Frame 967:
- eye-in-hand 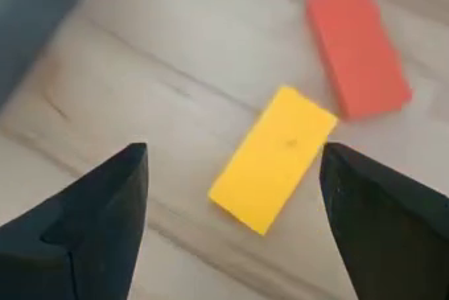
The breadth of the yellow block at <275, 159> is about 30 mm.
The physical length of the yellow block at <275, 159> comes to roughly 61 mm.
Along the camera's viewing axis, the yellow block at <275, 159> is 184 mm out.
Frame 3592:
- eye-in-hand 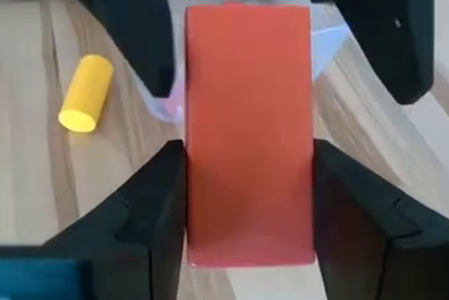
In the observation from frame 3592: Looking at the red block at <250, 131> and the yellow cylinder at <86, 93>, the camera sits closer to the red block.
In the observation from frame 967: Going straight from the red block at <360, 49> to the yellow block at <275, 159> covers 63 mm.
